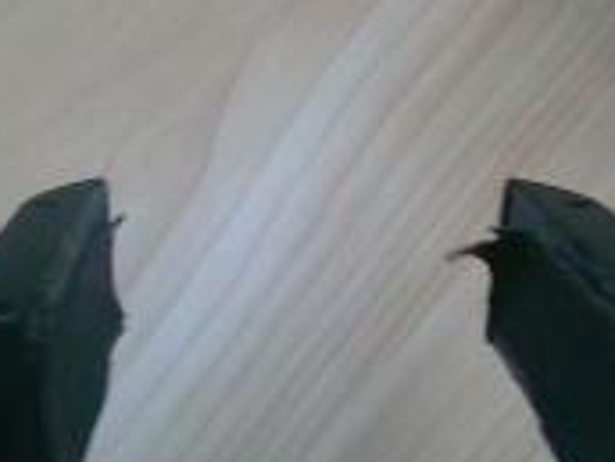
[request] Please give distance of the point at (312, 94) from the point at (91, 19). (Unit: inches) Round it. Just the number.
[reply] 3
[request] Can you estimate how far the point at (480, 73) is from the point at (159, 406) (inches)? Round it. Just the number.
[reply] 5
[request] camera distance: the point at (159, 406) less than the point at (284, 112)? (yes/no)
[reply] Yes.
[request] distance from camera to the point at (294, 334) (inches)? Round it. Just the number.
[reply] 7
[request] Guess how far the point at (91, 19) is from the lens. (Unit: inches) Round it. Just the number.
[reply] 10
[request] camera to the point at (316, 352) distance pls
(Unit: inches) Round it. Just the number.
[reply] 7
